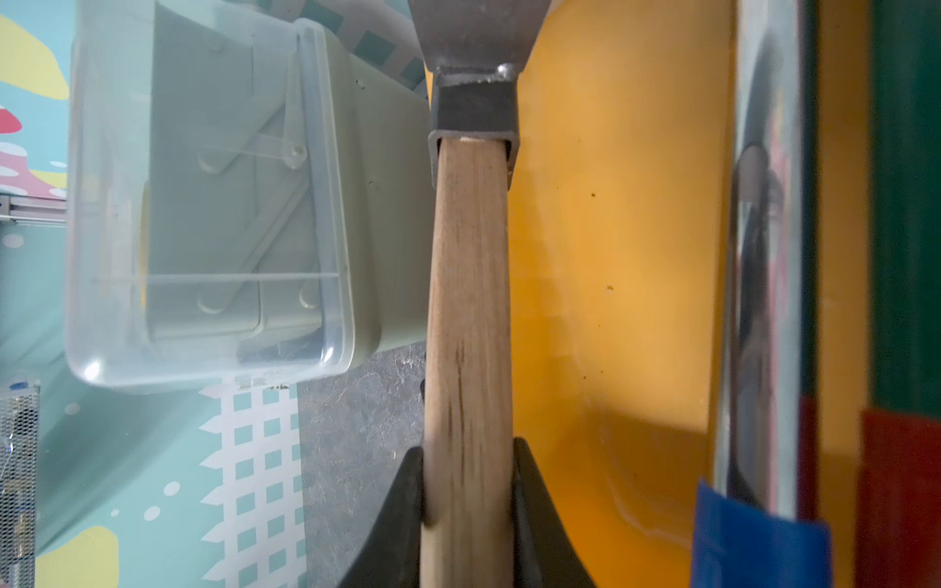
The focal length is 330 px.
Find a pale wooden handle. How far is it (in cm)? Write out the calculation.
Location: (468, 395)
Endpoints: (427, 363), (510, 363)
Span in pixels = 510 - 427 = 83 px
Actual span ≈ 2.1 cm
Distance from the camera = focal length · actual span / span in pixels = 330 · 2.1 / 83 = 8.3 cm
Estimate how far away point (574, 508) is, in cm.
16.3
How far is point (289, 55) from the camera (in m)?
0.203
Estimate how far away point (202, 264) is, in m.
0.155
